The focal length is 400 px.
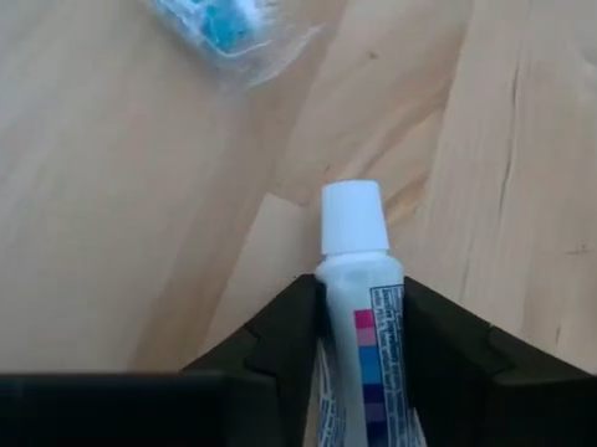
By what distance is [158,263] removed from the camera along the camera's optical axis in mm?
102

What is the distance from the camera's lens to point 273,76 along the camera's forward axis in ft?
0.397

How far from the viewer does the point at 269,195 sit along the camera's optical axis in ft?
0.371

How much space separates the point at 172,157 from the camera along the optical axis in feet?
0.356

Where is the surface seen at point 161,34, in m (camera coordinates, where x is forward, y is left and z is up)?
(0.115, 0.038, 0.053)

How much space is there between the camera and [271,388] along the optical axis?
5.8 cm

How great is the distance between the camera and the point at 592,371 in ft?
0.424

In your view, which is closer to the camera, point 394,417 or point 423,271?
point 394,417

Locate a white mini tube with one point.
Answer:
(356, 286)

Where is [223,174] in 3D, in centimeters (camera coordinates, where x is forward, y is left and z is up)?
(11.1, 2.0, 1.3)

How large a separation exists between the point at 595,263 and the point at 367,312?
106 mm

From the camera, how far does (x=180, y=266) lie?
10.3cm

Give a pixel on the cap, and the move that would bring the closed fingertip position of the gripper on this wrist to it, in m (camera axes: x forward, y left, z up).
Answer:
(355, 220), offset (-0.012, 0.002, 0.021)

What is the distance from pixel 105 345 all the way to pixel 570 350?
0.461ft

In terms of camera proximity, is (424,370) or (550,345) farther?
(550,345)

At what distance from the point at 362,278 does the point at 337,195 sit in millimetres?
23

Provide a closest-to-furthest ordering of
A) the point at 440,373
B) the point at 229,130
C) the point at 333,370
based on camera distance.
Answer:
1. the point at 440,373
2. the point at 333,370
3. the point at 229,130

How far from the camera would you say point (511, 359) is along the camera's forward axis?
60 millimetres

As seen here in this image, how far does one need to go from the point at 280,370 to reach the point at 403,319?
0.129ft
